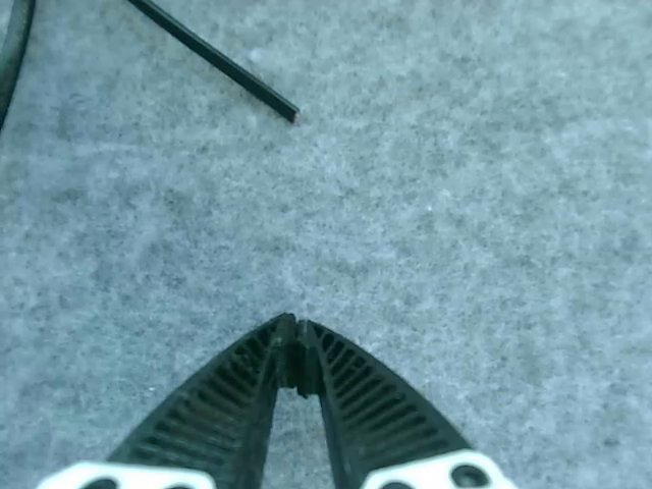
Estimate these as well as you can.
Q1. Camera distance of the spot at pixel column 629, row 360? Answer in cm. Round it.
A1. 13 cm

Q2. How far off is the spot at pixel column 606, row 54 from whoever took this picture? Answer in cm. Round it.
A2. 14 cm

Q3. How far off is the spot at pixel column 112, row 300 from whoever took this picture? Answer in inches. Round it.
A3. 5 in

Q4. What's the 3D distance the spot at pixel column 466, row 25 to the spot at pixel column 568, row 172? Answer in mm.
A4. 55 mm

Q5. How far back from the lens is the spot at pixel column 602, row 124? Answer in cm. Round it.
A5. 14 cm

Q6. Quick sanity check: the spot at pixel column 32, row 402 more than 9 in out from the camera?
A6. No

